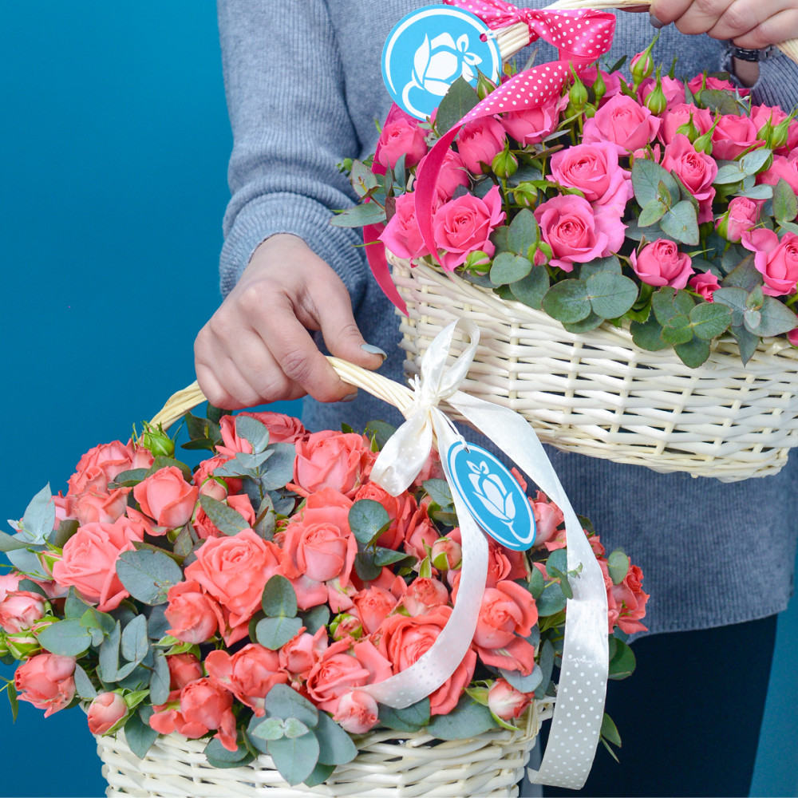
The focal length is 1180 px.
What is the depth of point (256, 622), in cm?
64.9
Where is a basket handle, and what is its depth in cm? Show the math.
Position in the image: (339, 366)
Edge pixels: (152, 416), (406, 388)
Apparent span = sqrt((406 - 152)^2 + (416 - 388)^2) = 256 px
Real span: about 16.2 cm
Depth = focal length * real span / apparent span = 1180 * 16.2 / 256 = 74.7 cm
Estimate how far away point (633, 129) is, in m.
0.68
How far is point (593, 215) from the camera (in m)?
0.67
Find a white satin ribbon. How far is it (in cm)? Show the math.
Position in the image: (473, 574)
Edge pixels: (428, 348), (575, 788)
Apparent span = sqrt((575 - 428)^2 + (788 - 348)^2) = 464 px
Real span: about 26.1 cm
Depth = focal length * real span / apparent span = 1180 * 26.1 / 464 = 66.4 cm
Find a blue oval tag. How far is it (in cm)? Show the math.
Position in the image: (491, 495)
Edge pixels: (454, 443), (529, 547)
Apparent span = sqrt((529 - 454)^2 + (547 - 443)^2) = 128 px
Real span: about 7.4 cm
Depth = focal length * real span / apparent span = 1180 * 7.4 / 128 = 68.2 cm
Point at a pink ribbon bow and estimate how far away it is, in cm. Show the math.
Position in the image: (504, 98)
Edge pixels: (370, 266), (583, 9)
Apparent span = sqrt((583 - 370)^2 + (266 - 9)^2) = 334 px
Real span: about 20.4 cm
Depth = focal length * real span / apparent span = 1180 * 20.4 / 334 = 72.1 cm
